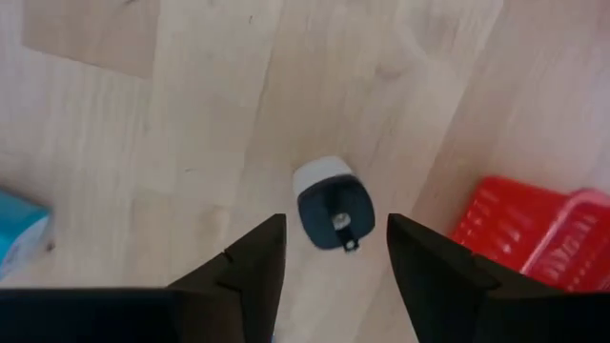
- how far away is the small white plug adapter from the gripper's fingertips in x, y and z? use millimetres and camera axes x right, y down, z forward, measuring from the fingertips.
= (-3, -7, 6)
